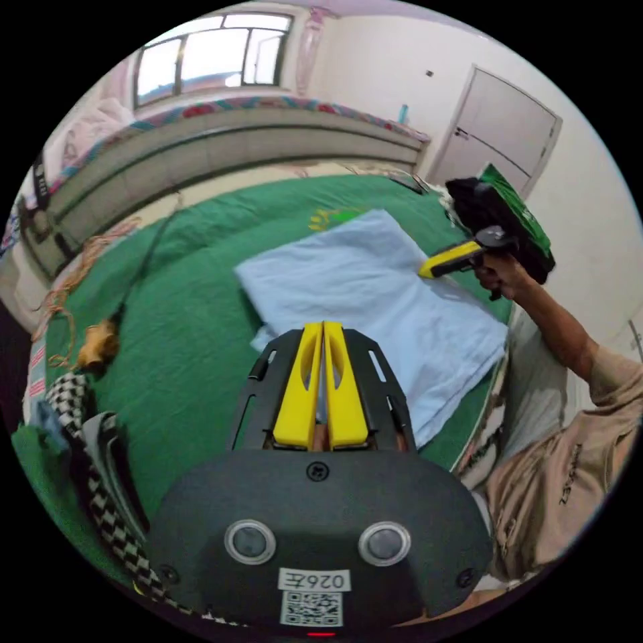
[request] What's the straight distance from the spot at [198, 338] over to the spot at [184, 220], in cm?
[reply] 34.7
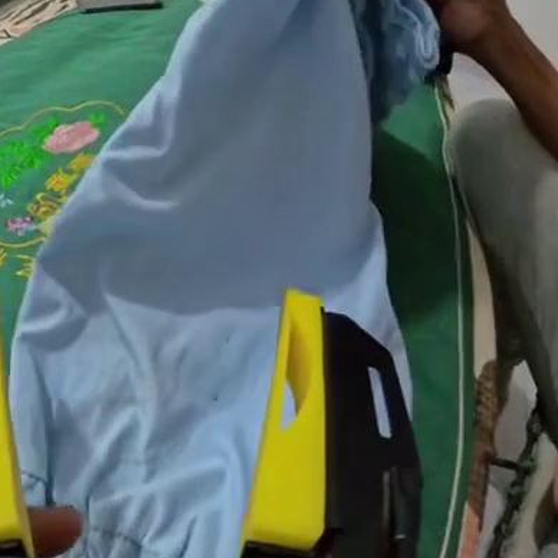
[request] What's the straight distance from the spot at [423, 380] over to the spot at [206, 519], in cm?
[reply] 19.8
